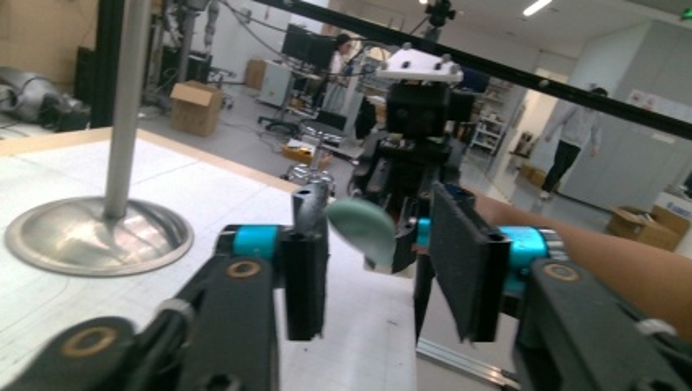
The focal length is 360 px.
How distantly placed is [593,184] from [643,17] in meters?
2.007

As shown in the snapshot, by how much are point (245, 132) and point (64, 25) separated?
144.3cm

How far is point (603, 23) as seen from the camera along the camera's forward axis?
14.060 feet

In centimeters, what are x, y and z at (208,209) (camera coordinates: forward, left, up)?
(44.3, 17.3, -1.7)

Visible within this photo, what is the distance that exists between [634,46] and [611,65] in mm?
270

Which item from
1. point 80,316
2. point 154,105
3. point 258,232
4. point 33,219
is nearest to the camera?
point 258,232

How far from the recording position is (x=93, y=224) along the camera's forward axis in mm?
333

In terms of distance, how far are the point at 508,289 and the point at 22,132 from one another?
2.432 meters

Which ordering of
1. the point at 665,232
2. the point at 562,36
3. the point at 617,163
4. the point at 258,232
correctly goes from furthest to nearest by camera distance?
the point at 562,36
the point at 617,163
the point at 665,232
the point at 258,232

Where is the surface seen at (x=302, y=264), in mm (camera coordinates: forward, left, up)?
(79, 10, -15)

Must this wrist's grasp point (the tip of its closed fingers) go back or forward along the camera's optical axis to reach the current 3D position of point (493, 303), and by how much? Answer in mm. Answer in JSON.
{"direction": "back", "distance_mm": 37}

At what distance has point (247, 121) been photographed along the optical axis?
3664 mm

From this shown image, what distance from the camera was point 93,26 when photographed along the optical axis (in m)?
2.619

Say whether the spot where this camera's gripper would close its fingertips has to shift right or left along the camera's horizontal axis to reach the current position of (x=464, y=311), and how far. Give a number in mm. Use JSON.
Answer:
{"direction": "right", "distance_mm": 18}

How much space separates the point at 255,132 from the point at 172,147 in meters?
2.839

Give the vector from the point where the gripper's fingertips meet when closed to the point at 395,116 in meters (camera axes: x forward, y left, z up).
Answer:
(0.125, -0.024, 0.061)

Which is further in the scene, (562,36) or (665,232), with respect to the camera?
(562,36)

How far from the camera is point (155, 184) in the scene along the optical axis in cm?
46.1

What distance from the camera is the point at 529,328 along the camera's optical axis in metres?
0.071

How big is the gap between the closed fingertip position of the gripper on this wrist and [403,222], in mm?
82

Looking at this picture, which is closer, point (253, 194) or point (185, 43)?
point (253, 194)

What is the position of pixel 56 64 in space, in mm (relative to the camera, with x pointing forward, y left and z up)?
(2463, 2031, 921)

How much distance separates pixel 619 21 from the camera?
4214 millimetres

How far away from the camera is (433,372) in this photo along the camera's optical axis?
1154 mm

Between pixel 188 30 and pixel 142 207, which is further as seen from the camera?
pixel 188 30

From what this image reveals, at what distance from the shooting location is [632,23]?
13.159 ft

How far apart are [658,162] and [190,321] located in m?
5.266
